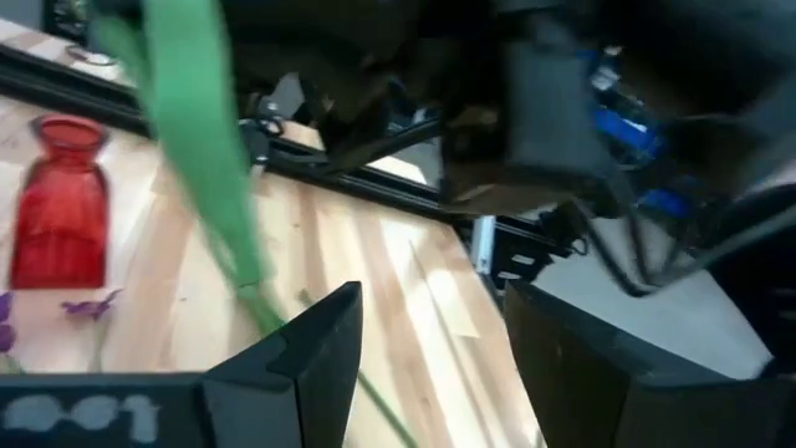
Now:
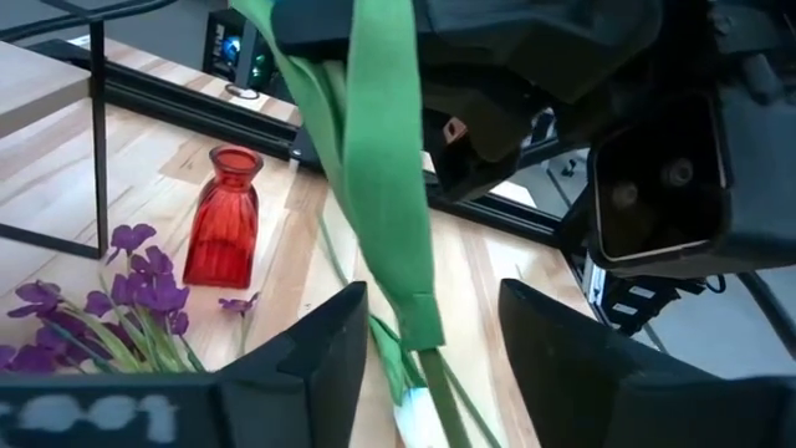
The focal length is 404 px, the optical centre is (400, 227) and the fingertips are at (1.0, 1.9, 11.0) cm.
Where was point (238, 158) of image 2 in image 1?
[73, 131]
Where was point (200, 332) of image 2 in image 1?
[36, 346]
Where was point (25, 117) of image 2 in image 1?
out of view
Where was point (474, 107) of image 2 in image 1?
[316, 69]
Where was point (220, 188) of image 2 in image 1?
[53, 168]
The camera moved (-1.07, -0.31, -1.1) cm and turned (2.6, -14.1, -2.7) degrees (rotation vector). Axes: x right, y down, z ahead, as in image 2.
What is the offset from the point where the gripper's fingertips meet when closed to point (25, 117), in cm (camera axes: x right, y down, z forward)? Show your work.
In image 1: out of view, so can't triangulate
Depth ≈ 19.5 cm
Right of the camera ≈ -18.4 cm
Down from the camera ≈ -5.4 cm
Offset = (right, down, depth) - fingertips = (-18.4, -5.4, 19.5) - (1.0, 1.9, 11.0) = (-19.4, -7.3, 8.5) cm
Would closing now pinch that exact spot? no
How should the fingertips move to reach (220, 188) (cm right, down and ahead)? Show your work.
In image 1: (53, 168)
Lens distortion: small, but there's too little parallax to triangulate reliably
Depth ≈ 29.7 cm
Right of the camera = (x - centre x) · depth / focal length = (220 - 400) · 29.7 / 404 = -13.2 cm
Down from the camera = (y - centre y) · depth / focal length = (188 - 227) · 29.7 / 404 = -2.9 cm
Offset = (right, down, depth) - fingertips = (-13.2, -2.9, 29.7) - (1.0, 1.9, 11.0) = (-14.2, -4.8, 18.7) cm
Would closing now pinch that exact spot? no
